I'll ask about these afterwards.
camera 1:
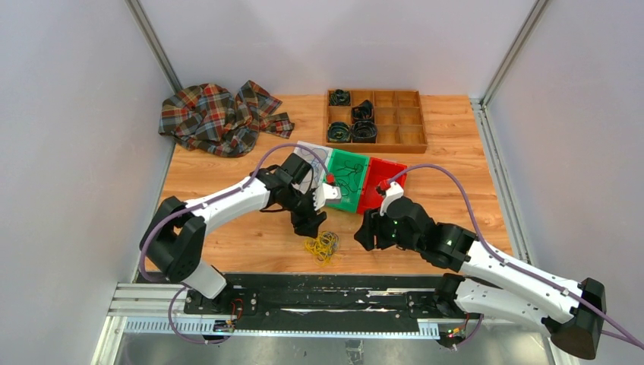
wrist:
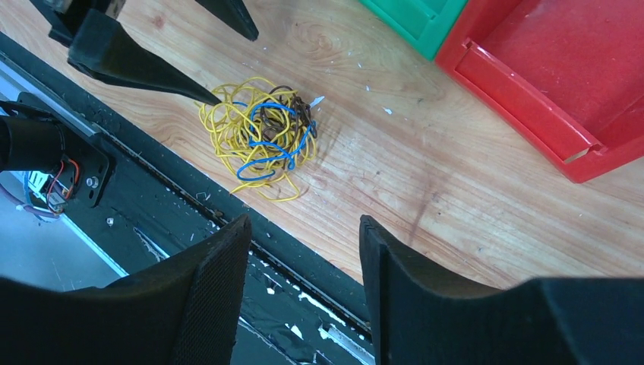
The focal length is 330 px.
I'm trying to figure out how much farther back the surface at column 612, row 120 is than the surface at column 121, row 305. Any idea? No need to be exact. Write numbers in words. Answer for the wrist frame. sixteen centimetres
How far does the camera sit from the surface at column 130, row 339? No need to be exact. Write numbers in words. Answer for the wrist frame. six centimetres
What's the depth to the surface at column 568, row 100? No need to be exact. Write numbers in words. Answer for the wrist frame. twenty-two centimetres
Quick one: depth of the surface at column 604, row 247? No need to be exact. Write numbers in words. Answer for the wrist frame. twenty-two centimetres
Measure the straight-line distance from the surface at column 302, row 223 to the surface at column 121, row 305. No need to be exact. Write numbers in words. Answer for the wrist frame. twenty-five centimetres
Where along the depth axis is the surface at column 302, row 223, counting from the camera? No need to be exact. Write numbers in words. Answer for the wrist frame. thirty centimetres
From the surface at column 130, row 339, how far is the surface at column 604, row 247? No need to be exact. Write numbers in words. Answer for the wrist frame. twenty-seven centimetres
